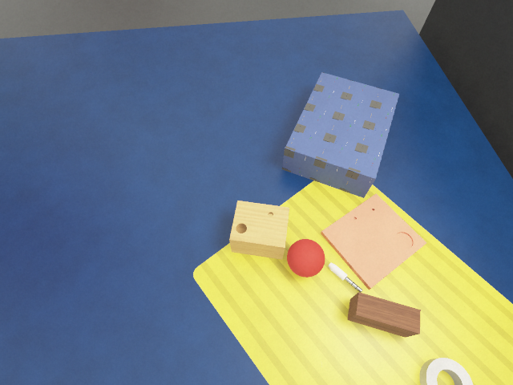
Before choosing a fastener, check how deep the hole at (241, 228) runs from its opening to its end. around 0.016 m
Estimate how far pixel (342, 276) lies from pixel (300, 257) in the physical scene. around 0.082 m
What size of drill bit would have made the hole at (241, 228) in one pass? around 0.016 m
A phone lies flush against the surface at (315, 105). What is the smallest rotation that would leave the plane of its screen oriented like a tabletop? around 0 degrees
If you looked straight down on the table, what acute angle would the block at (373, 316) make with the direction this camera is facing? around 74 degrees
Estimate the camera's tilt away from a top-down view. around 30 degrees
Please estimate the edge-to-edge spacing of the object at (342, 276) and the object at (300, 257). around 0.015 m
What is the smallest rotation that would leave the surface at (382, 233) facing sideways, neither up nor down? around 90 degrees
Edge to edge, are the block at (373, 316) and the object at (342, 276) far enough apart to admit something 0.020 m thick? no
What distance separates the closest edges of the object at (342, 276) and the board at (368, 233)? around 0.010 m
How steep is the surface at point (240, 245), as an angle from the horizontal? around 90 degrees
